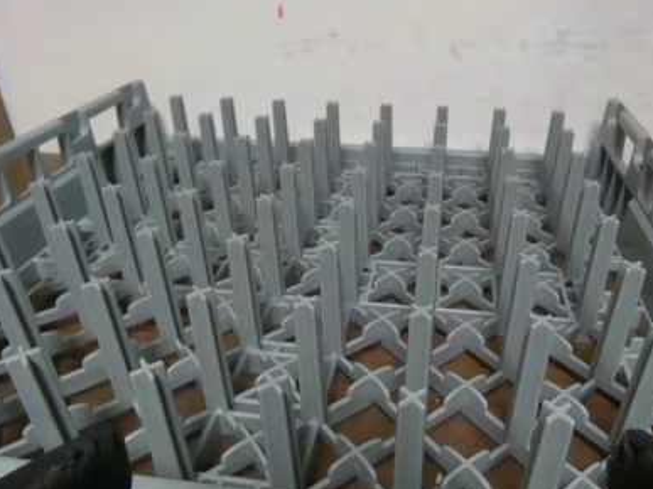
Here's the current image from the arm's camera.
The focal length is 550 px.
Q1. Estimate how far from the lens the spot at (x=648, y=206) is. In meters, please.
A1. 0.377m

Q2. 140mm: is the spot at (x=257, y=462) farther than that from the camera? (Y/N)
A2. Y

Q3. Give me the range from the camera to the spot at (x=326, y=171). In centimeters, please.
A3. 52.6cm

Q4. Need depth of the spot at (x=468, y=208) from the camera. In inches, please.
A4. 20.3in

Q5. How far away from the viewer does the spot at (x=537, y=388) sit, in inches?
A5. 9.6in

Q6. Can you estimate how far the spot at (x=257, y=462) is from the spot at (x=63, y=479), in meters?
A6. 0.199m

